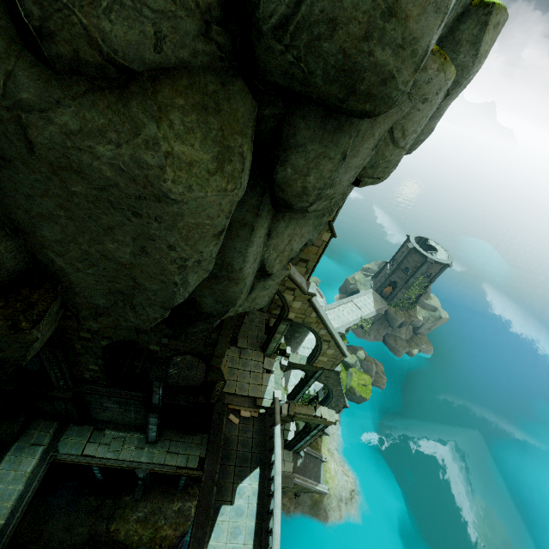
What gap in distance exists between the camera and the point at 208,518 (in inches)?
524

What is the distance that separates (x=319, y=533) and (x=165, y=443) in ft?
56.1

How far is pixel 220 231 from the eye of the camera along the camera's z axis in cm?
437

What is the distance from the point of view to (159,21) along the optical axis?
8.27 feet

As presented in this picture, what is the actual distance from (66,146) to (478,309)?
92932 mm

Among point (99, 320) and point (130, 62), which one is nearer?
point (130, 62)

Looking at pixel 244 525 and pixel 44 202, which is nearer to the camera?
pixel 44 202

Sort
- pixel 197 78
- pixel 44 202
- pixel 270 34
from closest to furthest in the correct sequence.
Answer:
pixel 270 34
pixel 197 78
pixel 44 202

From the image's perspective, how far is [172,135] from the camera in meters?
3.05

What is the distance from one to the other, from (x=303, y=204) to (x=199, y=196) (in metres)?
2.03

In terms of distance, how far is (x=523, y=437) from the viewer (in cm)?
4425

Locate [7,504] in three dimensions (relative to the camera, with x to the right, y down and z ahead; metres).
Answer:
(-16.08, 13.86, 16.52)

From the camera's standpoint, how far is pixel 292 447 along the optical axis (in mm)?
23719

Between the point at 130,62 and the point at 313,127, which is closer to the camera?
the point at 130,62

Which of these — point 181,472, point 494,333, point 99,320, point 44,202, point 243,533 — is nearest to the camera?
point 44,202

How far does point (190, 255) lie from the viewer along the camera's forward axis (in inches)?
177

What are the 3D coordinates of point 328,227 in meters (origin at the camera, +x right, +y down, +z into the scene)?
(3.63, -3.12, 18.31)

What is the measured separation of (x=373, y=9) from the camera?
8.45ft

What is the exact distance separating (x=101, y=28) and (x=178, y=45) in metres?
0.69

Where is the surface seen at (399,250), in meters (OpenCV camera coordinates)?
(19.78, -3.87, 43.50)

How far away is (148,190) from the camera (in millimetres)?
3326

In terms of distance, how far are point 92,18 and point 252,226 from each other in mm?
3826

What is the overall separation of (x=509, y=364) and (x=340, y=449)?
55.2 m
